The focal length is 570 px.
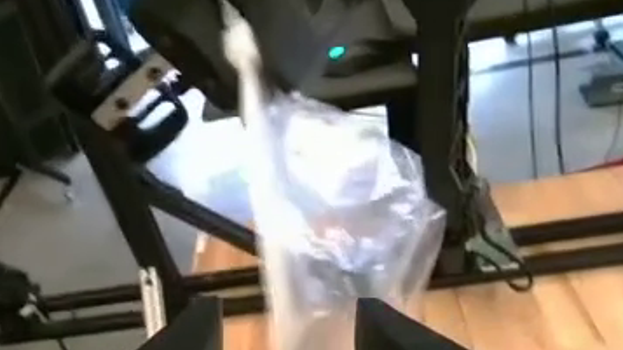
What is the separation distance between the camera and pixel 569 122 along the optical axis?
2347mm

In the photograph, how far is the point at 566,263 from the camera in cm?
71.8

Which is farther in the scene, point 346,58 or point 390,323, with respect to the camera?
point 346,58

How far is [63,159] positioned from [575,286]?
8.522 feet

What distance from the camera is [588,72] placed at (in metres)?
2.619

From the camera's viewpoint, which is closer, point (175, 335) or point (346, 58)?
point (175, 335)

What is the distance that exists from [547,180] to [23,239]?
2083mm

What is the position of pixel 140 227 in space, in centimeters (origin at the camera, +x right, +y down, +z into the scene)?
(-20.2, 6.1, 64.5)

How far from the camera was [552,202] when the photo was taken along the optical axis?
0.820 meters

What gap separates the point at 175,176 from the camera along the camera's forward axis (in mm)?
2466

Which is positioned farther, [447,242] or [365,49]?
[365,49]

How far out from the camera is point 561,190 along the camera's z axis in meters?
0.838

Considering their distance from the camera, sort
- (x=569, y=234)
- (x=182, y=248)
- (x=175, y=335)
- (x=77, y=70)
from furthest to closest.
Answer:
(x=182, y=248), (x=569, y=234), (x=77, y=70), (x=175, y=335)

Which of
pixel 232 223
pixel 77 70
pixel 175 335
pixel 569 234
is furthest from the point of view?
pixel 569 234

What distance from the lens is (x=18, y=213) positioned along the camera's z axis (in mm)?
2414

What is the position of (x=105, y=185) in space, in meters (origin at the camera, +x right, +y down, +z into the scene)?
(-0.229, 0.011, 0.607)

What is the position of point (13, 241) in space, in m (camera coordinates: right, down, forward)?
(-1.261, 0.276, 2.235)

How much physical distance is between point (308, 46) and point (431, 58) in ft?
1.426

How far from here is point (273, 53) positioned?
5.86 inches

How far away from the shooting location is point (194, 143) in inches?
106.17

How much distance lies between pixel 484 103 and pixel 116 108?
2.489m

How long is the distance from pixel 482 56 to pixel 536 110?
0.584 m

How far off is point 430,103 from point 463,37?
0.070 m
